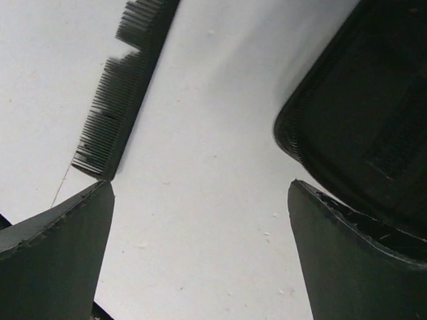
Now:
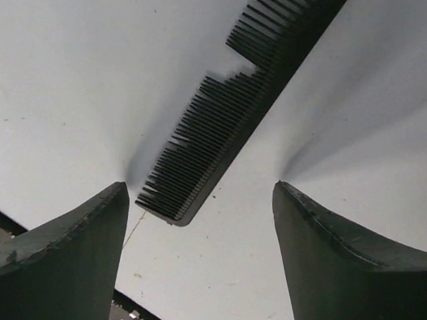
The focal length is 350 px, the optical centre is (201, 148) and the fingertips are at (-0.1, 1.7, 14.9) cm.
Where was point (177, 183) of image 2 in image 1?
[100, 144]
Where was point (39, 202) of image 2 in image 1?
out of view
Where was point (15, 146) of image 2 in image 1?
out of view
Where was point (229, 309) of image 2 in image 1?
[147, 280]
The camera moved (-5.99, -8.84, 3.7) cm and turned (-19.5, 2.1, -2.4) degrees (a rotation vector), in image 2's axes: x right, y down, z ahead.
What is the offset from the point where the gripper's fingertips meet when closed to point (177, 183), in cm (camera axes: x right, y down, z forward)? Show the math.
In image 1: (100, 144)
Lens distortion: small
Without the rotation = (100, 144) rotated by (19.5, -2.1, 2.4) degrees = (81, 14)
Disparity in y = 14 - 183 = -169 px
Pixels from centre = 14 - 148 = -134 px
Depth = (focal length * move down - pixels from centre * move ahead) / disparity = (350 * (-8.84) - (-134) * 3.7) / (-169) = (-3094 - (-495.8)) / (-169) = -2598.2 / (-169) = 15.4 cm
Right of the camera = (x - centre x) * depth / focal length = (177 - 201) * 15.4 / 350 = -1.1 cm
Down from the camera = (y - centre y) * depth / focal length = (183 - 148) * 15.4 / 350 = 1.5 cm
Offset = (right, down, depth) - fingertips = (-1.1, 1.5, 15.4) - (-0.1, 1.7, 14.9) = (-1.0, -0.2, 0.5) cm
Would the fingertips close on that exact spot? yes
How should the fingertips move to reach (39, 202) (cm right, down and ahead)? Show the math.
In image 1: out of view, so can't triangulate
Estimated depth ≈ 15.8 cm
Right of the camera = (x - centre x) * depth / focal length = (39 - 201) * 15.8 / 350 = -7.3 cm
Down from the camera = (y - centre y) * depth / focal length = (202 - 148) * 15.8 / 350 = 2.4 cm
Offset = (right, down, depth) - fingertips = (-7.3, 2.4, 15.8) - (-0.1, 1.7, 14.9) = (-7.2, 0.7, 0.9) cm
Would the fingertips close on that exact spot? no
